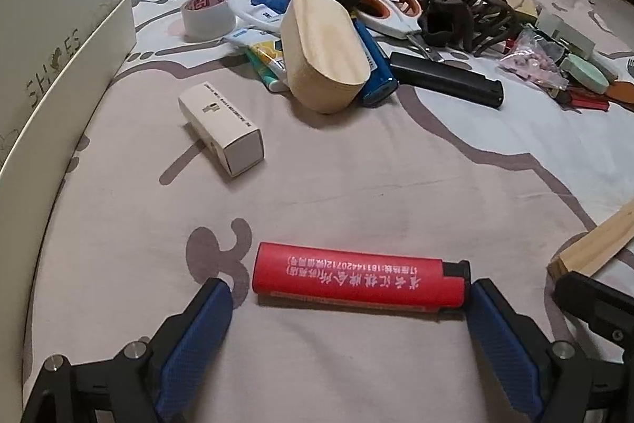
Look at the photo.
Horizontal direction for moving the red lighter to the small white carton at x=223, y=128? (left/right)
left
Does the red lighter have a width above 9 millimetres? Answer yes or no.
yes
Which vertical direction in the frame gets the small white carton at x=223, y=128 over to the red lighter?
down
